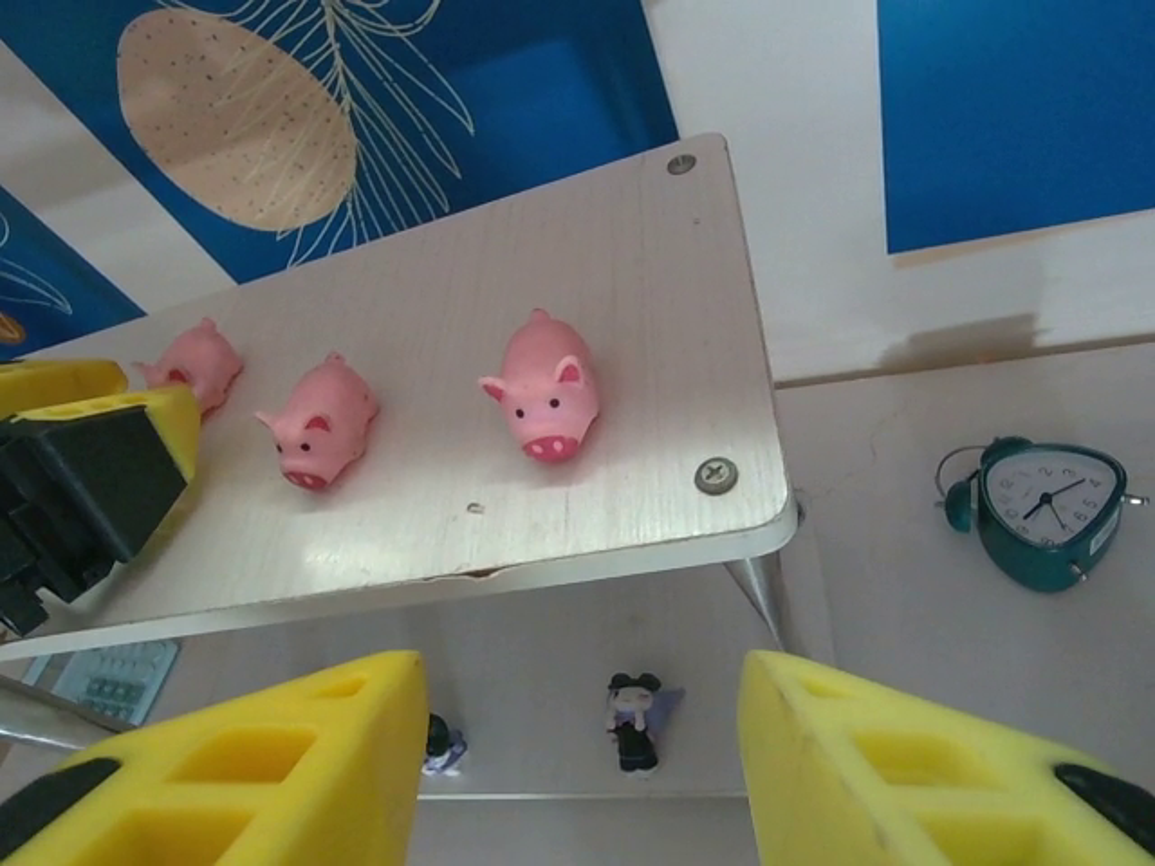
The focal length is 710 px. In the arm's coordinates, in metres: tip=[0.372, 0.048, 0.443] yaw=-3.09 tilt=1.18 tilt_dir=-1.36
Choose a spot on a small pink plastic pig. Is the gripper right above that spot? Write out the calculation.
Small pink plastic pig: pixel (547, 392)
Going straight down, the gripper lands at: (709, 808)
Offset right in the image ~ -0.032 m
Offset up in the image ~ 0.111 m
Image right, in the arm's axes = (cos(yaw), sin(yaw)) = (cos(-3.09), sin(-3.09)) = (-0.999, -0.052)
Image up, in the arm's axes = (-sin(yaw), cos(yaw)) = (0.052, -0.999)
Move = offset right * image right + offset up * image up = -0.032 * (-0.999, -0.052) + 0.111 * (0.052, -0.999) = (0.038, -0.109) m
Target = tip + move = (0.372, 0.048) + (0.038, -0.109) = (0.410, -0.061) m
Length of the move = sqrt(0.038**2 + (-0.109)**2) = 0.115 m
Lined up (within 0.02 m)? 0.115 >= 0.02, so no
